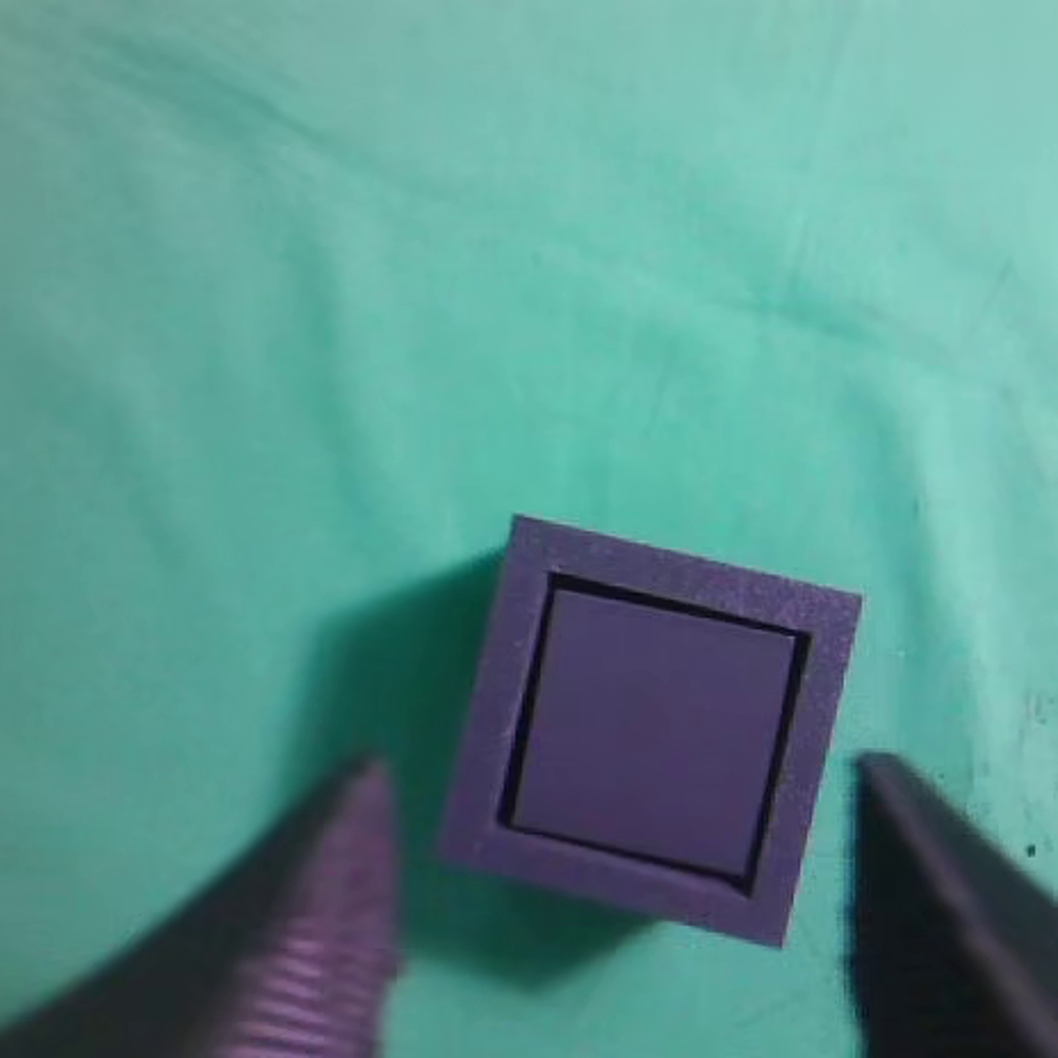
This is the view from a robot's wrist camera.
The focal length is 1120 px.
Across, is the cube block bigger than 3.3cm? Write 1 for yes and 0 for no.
1
